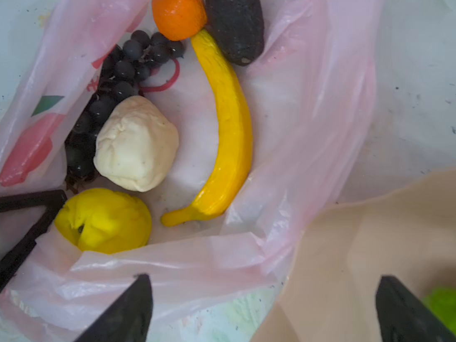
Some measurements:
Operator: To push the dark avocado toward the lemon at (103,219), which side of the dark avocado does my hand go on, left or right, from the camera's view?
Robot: right
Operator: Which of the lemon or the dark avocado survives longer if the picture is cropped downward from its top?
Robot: the lemon
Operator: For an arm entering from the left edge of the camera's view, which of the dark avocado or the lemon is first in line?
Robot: the lemon
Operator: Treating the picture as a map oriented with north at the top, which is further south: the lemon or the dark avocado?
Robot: the lemon
